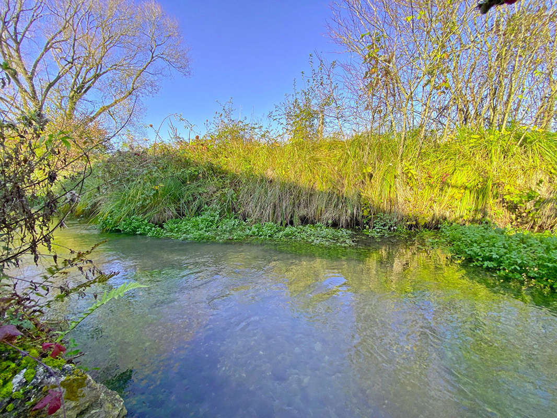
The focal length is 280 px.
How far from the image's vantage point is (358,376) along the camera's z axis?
5.74 feet

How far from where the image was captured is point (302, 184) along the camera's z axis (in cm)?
632

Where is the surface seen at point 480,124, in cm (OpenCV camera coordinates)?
(483, -201, 659)

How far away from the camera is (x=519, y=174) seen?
5121mm

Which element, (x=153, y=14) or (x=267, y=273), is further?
(x=153, y=14)

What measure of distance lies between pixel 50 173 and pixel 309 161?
550 centimetres

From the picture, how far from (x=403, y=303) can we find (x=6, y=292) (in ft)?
11.3

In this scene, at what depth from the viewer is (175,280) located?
10.7ft

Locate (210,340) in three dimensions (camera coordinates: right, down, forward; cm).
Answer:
(-52, 101, 212)

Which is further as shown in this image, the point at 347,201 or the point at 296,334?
the point at 347,201

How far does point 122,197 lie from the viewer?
6387 mm

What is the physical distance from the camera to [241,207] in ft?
21.3

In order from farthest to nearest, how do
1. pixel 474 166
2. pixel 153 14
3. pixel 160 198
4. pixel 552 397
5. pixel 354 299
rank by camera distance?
pixel 153 14, pixel 160 198, pixel 474 166, pixel 354 299, pixel 552 397

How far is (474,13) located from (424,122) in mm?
2368

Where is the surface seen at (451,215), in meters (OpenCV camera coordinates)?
(3.48, 0.12, 5.55)

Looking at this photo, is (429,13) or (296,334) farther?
(429,13)

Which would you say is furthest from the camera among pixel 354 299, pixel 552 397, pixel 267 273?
pixel 267 273

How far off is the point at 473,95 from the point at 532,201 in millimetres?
3054

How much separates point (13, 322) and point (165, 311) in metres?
1.20

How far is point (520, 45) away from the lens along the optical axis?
579 cm

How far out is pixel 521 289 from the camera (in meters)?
3.00

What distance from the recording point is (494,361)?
1.87m

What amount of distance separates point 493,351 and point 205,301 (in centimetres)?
240
